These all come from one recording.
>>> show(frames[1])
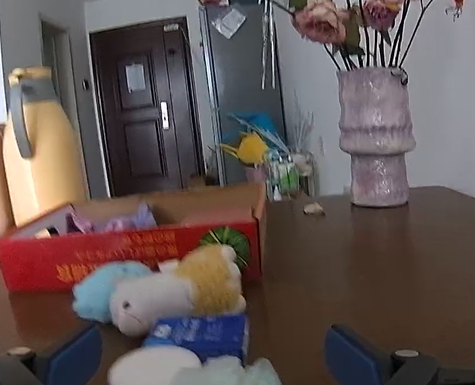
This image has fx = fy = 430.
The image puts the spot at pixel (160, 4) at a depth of 4612 millimetres.
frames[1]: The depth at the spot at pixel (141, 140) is 4898 millimetres.
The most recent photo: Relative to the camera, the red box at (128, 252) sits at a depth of 446 millimetres.
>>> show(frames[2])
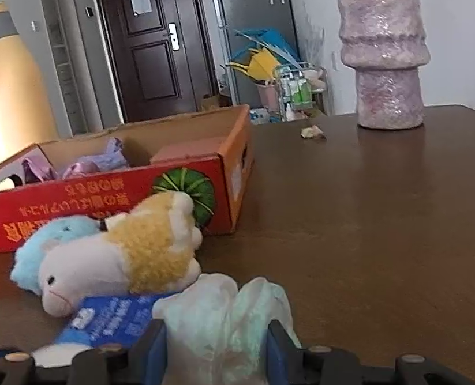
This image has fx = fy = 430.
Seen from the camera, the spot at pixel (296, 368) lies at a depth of 93 millimetres.
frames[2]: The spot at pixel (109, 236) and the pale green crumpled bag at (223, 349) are 178 millimetres apart.
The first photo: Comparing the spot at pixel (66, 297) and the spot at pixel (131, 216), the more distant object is the spot at pixel (131, 216).
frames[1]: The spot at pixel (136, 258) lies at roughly 446 millimetres from the camera.
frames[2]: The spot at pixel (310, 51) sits 2496 millimetres from the camera.
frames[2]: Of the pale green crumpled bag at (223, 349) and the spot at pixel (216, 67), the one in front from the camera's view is the pale green crumpled bag at (223, 349).
